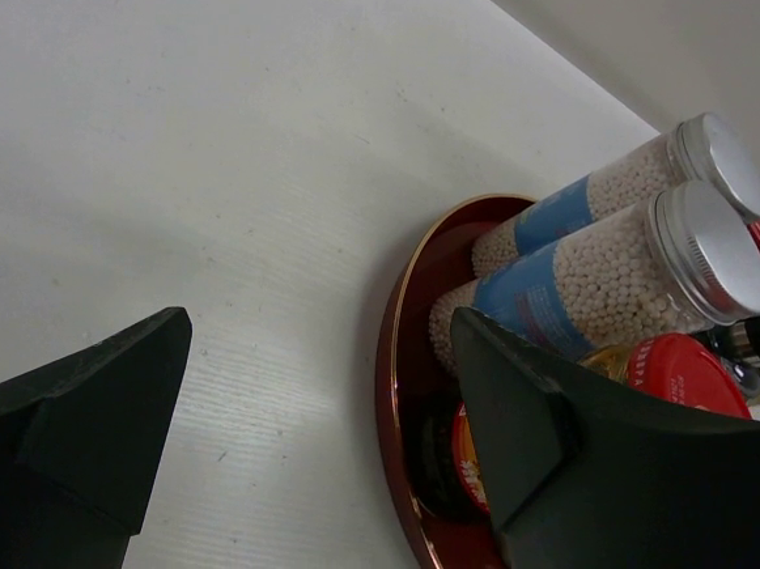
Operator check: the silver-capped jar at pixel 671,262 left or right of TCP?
Right.

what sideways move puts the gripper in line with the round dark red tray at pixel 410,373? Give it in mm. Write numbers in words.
Right forty-six millimetres.

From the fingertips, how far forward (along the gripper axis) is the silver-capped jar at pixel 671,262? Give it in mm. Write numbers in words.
Thirty-seven millimetres.

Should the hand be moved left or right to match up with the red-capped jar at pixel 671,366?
Right.

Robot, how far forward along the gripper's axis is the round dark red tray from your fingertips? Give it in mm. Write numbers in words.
Forty-nine millimetres.

